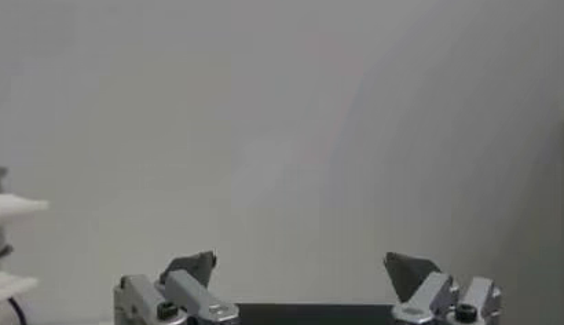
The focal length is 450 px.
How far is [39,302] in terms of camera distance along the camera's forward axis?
65.5cm

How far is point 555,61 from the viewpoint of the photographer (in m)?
0.74

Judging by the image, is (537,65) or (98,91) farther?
(537,65)

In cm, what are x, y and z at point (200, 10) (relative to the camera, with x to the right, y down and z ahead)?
(-12.3, -22.9, 67.3)

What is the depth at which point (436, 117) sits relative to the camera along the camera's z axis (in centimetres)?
71.5

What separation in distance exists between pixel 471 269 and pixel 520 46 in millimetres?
370

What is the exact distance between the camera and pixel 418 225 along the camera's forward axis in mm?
712

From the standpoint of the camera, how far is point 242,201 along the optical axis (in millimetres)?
681

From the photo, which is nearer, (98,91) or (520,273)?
(98,91)

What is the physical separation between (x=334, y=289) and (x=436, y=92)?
347mm

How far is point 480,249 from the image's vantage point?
0.72 m

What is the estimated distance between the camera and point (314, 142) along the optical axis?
693mm

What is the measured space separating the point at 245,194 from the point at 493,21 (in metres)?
0.49

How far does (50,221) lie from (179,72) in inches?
11.37

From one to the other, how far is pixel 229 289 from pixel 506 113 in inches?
20.56

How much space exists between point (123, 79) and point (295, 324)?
0.59m

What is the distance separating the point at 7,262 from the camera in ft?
2.13

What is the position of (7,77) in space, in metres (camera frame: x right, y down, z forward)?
(-0.401, -0.124, 0.649)

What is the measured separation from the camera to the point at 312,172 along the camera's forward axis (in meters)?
0.69

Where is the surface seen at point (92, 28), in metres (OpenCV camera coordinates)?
(-0.280, -0.198, 0.659)
